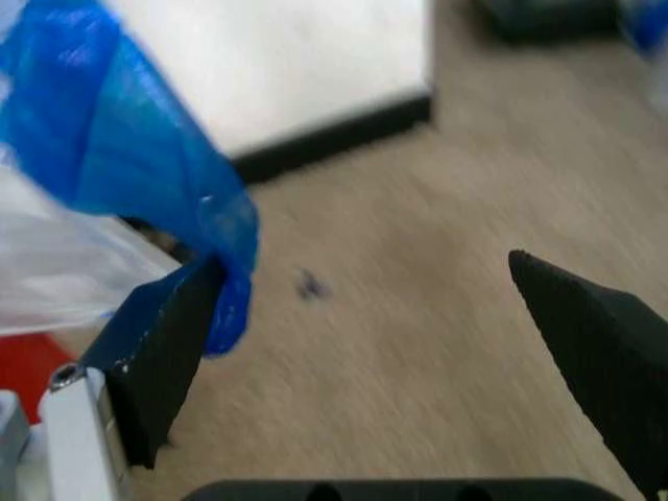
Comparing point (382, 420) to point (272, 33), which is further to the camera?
point (272, 33)

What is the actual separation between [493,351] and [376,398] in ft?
0.365

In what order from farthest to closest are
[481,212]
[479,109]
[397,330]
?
[479,109] → [481,212] → [397,330]

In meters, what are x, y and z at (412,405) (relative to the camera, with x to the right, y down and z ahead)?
(0.070, 0.098, 0.289)

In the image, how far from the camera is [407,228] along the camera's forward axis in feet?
1.360

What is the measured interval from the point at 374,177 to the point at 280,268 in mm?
172

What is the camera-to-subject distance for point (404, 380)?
11.91 inches

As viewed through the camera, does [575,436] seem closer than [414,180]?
Yes

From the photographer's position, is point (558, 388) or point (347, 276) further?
point (347, 276)

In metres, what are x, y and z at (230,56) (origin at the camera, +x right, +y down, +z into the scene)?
(-0.125, -0.182, 0.420)

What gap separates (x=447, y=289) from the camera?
1.157ft

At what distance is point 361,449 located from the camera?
274mm

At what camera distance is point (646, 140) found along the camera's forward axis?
0.445 metres

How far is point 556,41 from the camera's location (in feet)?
2.089

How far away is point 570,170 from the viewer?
43.2 centimetres

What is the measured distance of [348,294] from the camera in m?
0.368

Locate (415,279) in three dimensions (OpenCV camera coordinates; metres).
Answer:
(0.093, 0.022, 0.368)

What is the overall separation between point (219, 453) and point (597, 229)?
426 mm

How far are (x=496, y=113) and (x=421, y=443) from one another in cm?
43.2

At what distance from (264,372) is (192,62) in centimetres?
29.3

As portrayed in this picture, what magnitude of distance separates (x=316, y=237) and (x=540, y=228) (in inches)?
10.25

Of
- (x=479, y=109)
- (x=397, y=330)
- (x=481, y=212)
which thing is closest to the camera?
(x=397, y=330)

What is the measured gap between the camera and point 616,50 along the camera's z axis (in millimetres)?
594
